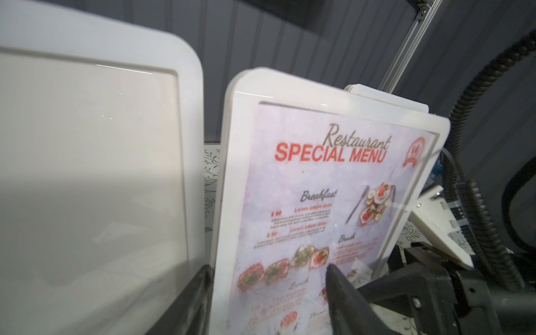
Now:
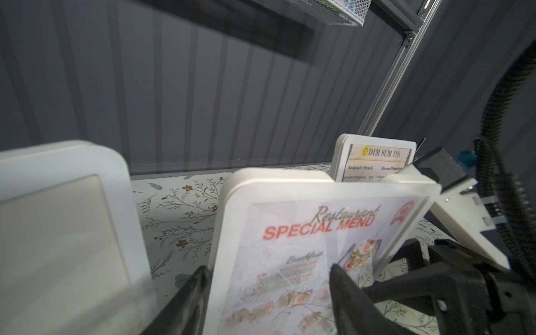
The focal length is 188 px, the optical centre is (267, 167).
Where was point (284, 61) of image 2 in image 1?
[294, 30]
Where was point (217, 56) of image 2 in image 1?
[227, 22]
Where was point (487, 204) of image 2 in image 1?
moved
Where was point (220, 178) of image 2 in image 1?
hidden
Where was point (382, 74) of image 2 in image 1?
[393, 51]
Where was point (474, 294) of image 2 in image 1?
moved
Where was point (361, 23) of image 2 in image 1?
out of view
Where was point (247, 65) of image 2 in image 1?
[256, 32]
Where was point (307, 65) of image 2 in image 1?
[317, 36]
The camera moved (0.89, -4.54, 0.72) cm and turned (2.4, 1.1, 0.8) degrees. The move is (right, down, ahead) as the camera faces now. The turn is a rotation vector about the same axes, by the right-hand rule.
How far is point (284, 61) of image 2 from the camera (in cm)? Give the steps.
Same point in image 1: (294, 30)
Lens distortion: small, but non-square pixels can throw off triangulation
Depth ≈ 43.8 cm
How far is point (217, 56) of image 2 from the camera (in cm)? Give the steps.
Same point in image 1: (227, 22)
Lens distortion: small, but non-square pixels can throw off triangulation
Depth ≈ 36.2 cm
